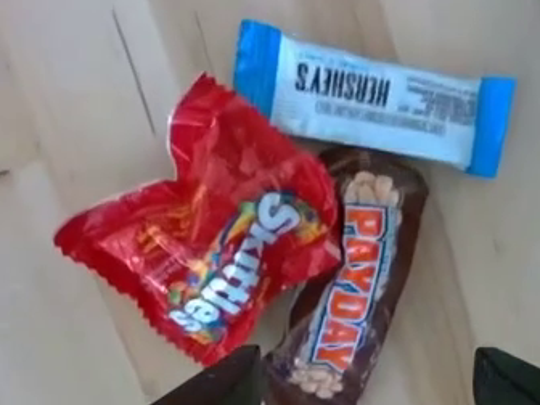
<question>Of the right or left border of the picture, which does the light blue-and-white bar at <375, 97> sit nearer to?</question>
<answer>Right</answer>
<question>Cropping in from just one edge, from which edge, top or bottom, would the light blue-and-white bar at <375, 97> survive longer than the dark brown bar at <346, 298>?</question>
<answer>Bottom</answer>
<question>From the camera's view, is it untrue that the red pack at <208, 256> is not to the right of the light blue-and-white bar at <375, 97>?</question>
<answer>No</answer>
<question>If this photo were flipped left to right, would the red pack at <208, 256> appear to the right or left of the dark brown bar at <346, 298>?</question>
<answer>Right</answer>
